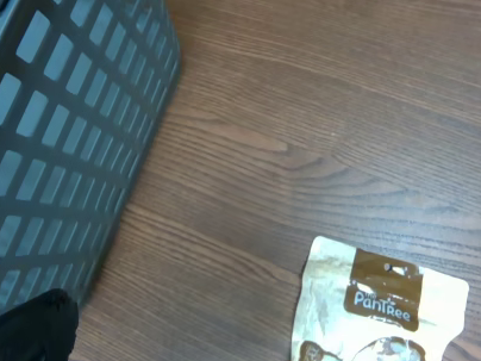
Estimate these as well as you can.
What's the approach-axis offset to the snack bag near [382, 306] from the fingertips? Report lengths in cm. A rough figure will do.
20 centimeters.
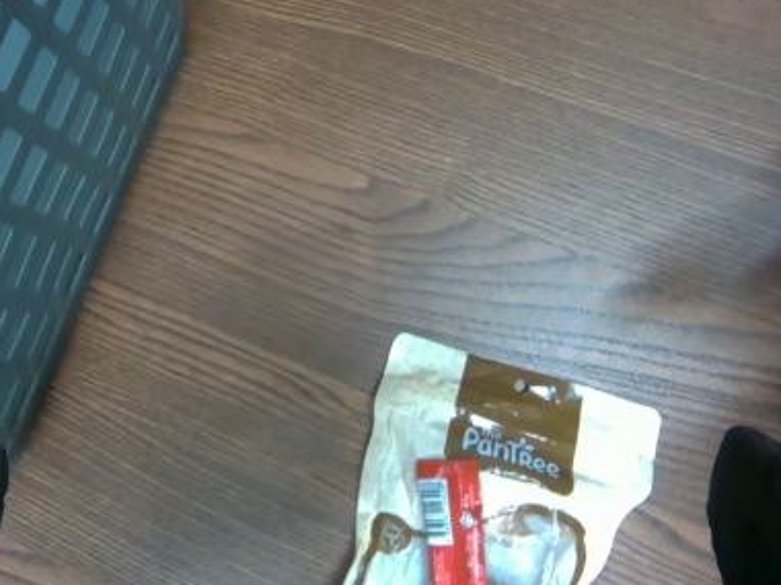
What's the approach-axis offset to the tan snack pouch from the fingertips? Report lengths in cm. A rough figure will do.
21 centimeters.
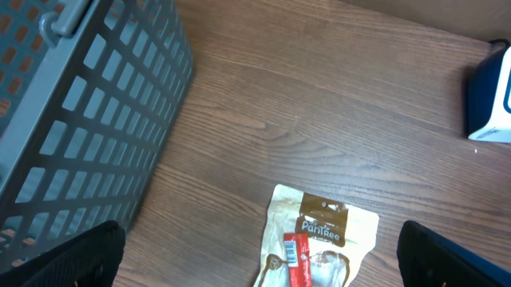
What's the approach-axis offset to the tan snack pouch from the fingertips? Report lengths in cm. A rough figure will do.
21 centimeters.
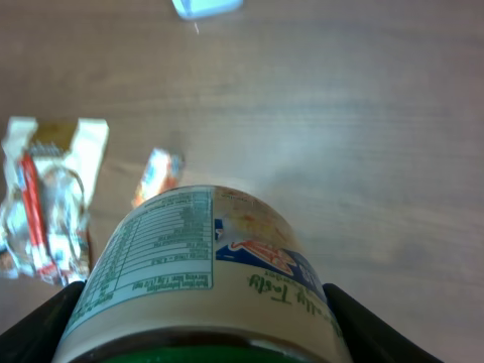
What's the approach-axis offset to the packet near [39, 247] from the fingertips? Report lengths in cm. A rough figure will do.
28 centimeters.
